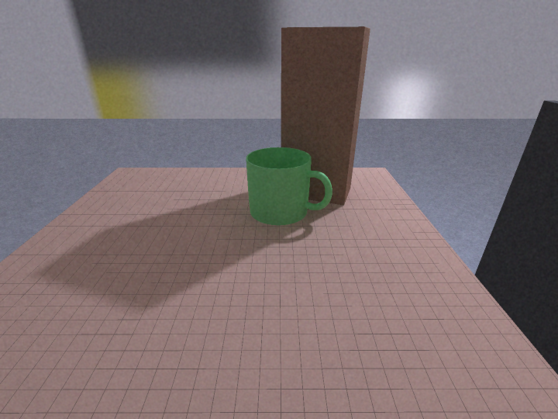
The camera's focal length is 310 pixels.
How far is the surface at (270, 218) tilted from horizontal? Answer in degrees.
approx. 87 degrees
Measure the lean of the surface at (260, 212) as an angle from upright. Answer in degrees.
approx. 2 degrees
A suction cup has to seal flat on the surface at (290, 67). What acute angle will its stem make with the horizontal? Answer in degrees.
approx. 0 degrees
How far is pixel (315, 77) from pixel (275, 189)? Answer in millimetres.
approx. 170 mm
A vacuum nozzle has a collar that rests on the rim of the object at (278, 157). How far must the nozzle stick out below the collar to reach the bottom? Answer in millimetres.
approx. 86 mm
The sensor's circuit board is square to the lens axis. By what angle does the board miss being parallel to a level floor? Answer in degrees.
approx. 61 degrees
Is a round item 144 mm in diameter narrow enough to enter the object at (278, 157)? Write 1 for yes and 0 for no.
0
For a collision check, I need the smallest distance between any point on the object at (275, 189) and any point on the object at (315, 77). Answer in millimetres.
approx. 4 mm
